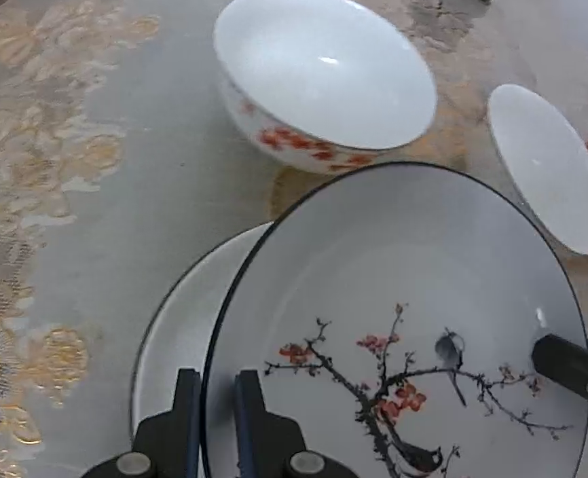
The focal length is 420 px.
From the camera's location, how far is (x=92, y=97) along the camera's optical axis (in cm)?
23.3

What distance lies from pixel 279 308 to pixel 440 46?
0.338 meters

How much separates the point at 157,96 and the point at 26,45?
0.119 meters

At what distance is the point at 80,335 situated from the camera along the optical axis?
181 millimetres

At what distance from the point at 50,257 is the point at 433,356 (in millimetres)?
191

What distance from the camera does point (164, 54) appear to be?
26.1 cm

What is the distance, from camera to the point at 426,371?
156 millimetres

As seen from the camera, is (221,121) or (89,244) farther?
(221,121)

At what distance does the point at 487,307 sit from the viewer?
0.173 m

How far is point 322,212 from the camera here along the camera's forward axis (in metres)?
0.143

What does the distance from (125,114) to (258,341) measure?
0.575 ft

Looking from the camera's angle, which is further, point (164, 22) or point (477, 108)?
point (477, 108)

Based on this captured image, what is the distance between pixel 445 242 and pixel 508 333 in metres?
0.054

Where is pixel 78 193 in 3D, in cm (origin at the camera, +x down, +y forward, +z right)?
(-2.7, 20.7, -11.8)

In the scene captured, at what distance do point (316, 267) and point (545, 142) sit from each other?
0.245m

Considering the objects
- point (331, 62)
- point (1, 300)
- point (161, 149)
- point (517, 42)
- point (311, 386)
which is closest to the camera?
point (311, 386)

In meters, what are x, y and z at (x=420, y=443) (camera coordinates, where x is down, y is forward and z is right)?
(0.078, 0.145, 0.053)

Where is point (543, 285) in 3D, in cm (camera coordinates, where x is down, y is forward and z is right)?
(1.8, 16.9, 11.9)

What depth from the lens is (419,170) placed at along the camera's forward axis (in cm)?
15.7

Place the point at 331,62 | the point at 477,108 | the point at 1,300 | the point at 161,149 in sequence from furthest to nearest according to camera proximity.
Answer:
the point at 477,108, the point at 331,62, the point at 161,149, the point at 1,300

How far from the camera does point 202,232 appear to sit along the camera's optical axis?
0.719ft

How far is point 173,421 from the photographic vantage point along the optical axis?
0.282 feet

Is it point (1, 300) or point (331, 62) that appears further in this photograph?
point (331, 62)
